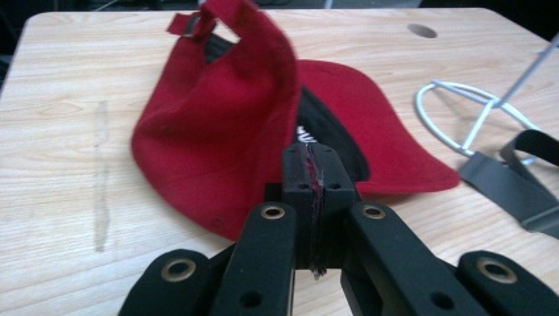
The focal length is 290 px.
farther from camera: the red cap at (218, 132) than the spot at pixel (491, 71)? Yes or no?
no
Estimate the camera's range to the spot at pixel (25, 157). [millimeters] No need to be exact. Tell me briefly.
About 213 millimeters.
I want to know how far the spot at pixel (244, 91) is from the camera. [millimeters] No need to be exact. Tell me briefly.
The spot at pixel (244, 91) sits about 176 millimeters away.
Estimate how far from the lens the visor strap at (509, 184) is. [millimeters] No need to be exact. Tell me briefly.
It's roughly 241 millimeters from the lens.
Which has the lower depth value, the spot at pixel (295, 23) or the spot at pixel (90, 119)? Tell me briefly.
The spot at pixel (90, 119) is nearer the lens.
